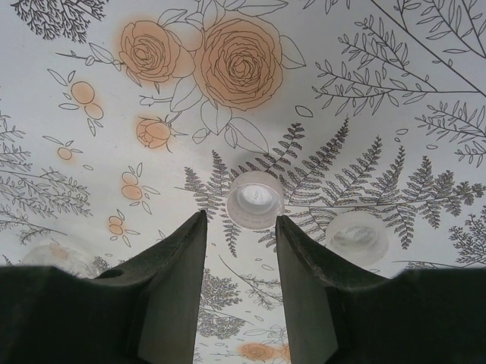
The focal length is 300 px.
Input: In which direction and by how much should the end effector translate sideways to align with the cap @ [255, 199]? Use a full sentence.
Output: Compared with the fingertips, the cap @ [255, 199] sits off to the side by 0.8 cm right.
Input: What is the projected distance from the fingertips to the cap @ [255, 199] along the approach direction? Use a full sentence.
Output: Depth-wise, along the approach, the cap @ [255, 199] lies in front of the fingers by 1.4 cm.
